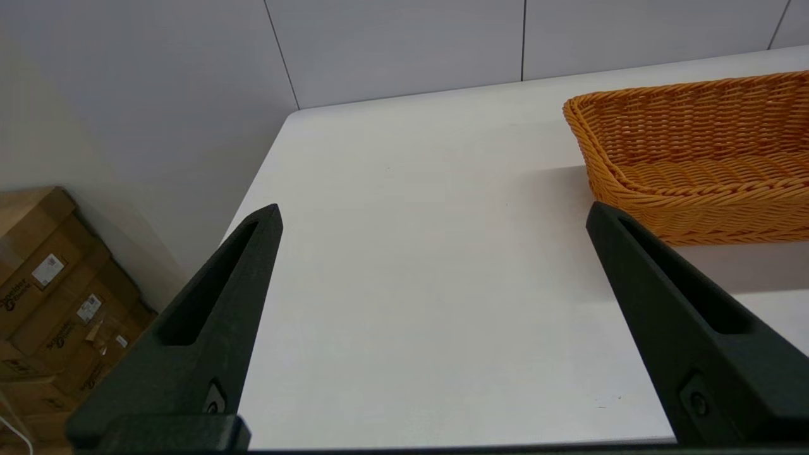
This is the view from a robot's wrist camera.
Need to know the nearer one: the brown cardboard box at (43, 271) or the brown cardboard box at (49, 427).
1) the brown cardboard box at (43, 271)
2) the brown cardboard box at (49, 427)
1)
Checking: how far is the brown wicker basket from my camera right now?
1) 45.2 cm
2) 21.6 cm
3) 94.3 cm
1)
